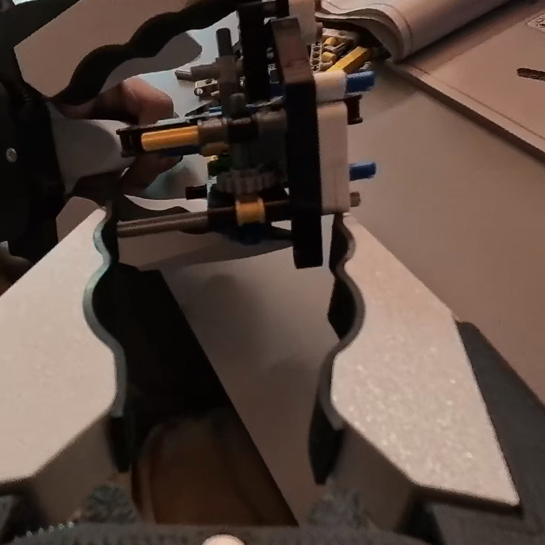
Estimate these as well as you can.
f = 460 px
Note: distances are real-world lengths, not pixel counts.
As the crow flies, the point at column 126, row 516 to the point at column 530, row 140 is 25 centimeters.
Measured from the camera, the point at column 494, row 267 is 21 centimeters away.
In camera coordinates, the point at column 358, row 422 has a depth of 7 centimeters.
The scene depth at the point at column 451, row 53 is 29 centimeters.
